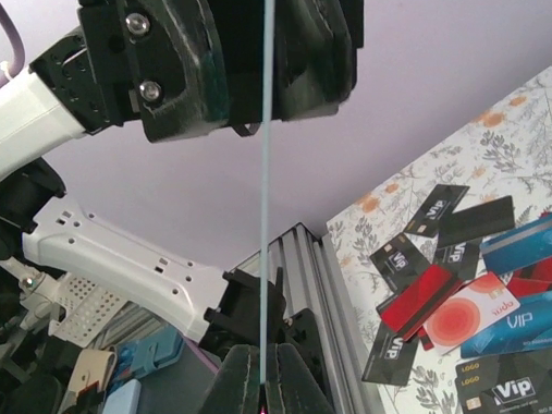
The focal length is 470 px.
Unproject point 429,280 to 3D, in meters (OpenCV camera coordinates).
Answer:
(0.168, 0.080, 0.517)

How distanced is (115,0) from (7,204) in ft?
1.078

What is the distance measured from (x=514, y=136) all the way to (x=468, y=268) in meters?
0.208

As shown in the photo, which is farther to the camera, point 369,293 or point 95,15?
point 369,293

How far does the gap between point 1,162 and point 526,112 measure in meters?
0.608

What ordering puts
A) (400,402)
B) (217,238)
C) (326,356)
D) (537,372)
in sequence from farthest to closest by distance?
1. (217,238)
2. (326,356)
3. (400,402)
4. (537,372)

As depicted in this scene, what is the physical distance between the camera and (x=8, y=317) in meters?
3.265

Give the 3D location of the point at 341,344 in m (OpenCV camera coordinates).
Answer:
(0.074, 0.157, 0.537)

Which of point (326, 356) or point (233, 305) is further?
point (326, 356)

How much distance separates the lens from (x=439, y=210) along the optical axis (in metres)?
0.590

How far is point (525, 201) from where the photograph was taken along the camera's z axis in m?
0.511

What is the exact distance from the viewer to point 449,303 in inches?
18.80

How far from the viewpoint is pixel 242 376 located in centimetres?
7.7

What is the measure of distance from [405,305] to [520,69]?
41.3 centimetres

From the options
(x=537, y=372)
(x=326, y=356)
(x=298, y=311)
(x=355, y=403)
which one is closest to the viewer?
(x=537, y=372)

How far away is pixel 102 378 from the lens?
0.774 meters

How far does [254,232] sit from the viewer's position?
0.795 m

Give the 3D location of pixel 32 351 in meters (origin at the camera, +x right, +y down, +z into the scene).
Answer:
(-1.178, 0.697, 2.213)

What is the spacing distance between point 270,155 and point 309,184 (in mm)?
82

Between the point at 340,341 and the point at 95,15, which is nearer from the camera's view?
the point at 95,15

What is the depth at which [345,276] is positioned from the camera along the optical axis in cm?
61.9

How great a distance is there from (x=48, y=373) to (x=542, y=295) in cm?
206.6

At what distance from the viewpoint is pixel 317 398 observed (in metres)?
0.069
